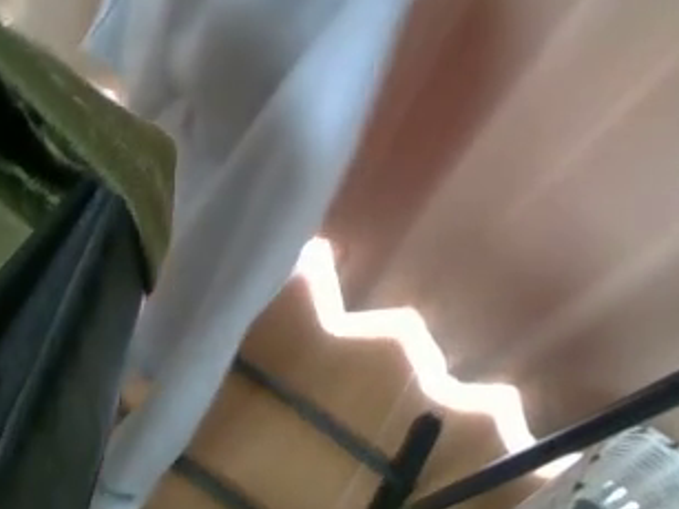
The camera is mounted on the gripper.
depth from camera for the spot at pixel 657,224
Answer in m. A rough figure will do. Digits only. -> 0.77
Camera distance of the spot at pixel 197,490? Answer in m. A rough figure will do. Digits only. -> 0.98
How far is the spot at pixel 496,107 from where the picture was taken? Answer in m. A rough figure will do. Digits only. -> 0.76
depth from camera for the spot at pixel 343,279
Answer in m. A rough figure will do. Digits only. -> 1.18
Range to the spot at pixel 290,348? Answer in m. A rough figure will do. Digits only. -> 1.09
